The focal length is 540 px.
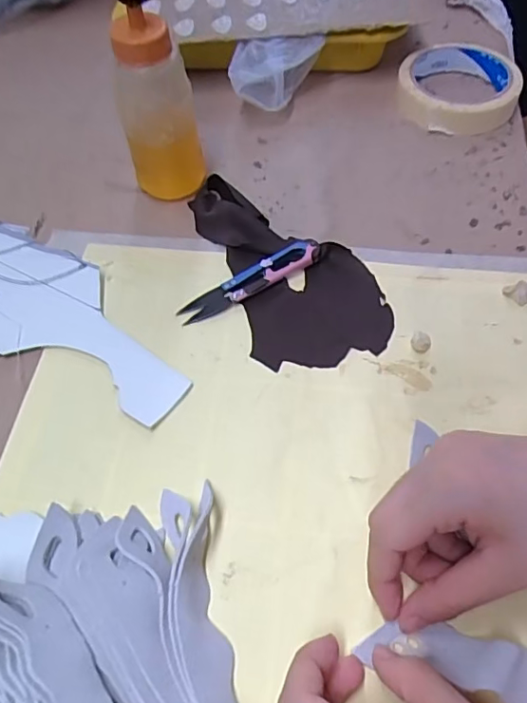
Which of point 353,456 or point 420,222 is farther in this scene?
point 420,222

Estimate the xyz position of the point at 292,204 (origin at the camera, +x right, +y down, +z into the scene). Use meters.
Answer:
(0.021, -0.106, 0.391)

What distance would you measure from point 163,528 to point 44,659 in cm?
7.6

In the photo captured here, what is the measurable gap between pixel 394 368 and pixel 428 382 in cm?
2.1

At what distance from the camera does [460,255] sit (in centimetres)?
36.1

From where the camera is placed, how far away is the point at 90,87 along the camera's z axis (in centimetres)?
45.5

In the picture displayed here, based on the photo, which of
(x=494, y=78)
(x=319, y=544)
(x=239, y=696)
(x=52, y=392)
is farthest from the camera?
(x=494, y=78)

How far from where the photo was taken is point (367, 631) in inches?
9.57

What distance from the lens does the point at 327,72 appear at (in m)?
0.48

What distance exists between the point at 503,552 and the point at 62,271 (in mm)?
302

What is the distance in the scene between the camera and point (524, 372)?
0.31 meters

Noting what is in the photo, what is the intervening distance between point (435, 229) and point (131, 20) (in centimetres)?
22.9

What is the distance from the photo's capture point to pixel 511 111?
42.6cm

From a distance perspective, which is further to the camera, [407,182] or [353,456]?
[407,182]

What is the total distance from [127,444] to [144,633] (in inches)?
4.04

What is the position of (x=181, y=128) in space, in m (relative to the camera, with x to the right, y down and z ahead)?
(-0.054, -0.146, 0.360)

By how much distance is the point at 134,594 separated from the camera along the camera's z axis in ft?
0.76

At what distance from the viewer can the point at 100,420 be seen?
0.30 meters

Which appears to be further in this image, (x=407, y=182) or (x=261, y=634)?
(x=407, y=182)

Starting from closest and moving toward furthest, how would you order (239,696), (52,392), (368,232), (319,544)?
(239,696) → (319,544) → (52,392) → (368,232)

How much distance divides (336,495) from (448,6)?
0.50 m

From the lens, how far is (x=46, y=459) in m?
0.30

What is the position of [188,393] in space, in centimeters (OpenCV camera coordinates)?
(-4.3, 2.5, 31.3)
